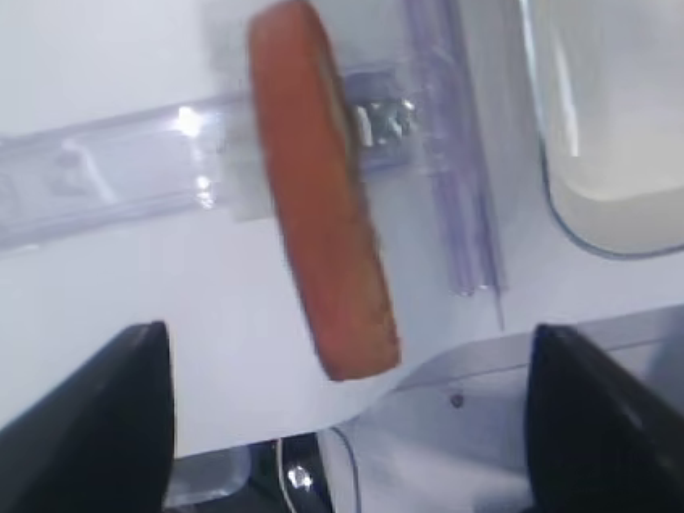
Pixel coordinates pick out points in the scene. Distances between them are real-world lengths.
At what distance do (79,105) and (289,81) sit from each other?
0.112 meters

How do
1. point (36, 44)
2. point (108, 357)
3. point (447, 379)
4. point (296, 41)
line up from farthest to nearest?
point (447, 379), point (36, 44), point (296, 41), point (108, 357)

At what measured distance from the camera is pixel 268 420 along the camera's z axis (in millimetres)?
298

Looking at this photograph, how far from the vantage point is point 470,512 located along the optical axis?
603mm

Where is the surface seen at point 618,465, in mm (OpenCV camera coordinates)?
(30, 22, 89)

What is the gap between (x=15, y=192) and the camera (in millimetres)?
256

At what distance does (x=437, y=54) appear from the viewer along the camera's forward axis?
241 millimetres

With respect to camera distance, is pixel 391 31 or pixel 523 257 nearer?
pixel 391 31

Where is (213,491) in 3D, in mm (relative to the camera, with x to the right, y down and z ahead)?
(-159, 289, 1027)

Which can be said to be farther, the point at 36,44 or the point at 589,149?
the point at 589,149

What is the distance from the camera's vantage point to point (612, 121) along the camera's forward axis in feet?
0.829

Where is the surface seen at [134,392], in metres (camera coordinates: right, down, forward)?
(-0.026, 0.017, 0.102)

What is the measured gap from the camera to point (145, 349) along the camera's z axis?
4.23 inches

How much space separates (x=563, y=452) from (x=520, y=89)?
0.163 metres

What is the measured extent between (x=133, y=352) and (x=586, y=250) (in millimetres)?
177

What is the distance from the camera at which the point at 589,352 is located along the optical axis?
10.7cm

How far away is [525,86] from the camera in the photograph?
24.6 centimetres

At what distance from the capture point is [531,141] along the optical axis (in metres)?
0.254

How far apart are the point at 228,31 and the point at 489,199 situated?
0.332ft

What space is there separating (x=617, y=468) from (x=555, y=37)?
176mm

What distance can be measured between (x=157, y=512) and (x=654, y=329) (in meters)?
0.485

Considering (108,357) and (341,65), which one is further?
(341,65)

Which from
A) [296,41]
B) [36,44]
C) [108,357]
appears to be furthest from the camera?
[36,44]
